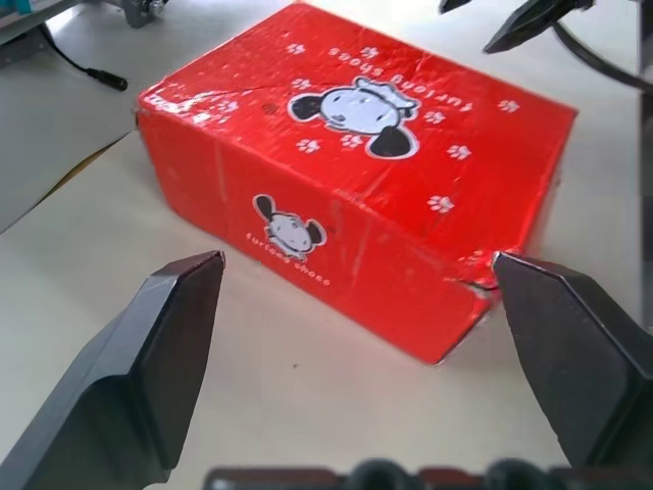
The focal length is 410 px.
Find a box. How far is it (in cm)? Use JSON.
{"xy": [363, 163], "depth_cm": 18.9}
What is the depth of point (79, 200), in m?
0.247
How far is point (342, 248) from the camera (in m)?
0.192
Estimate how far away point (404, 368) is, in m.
0.209
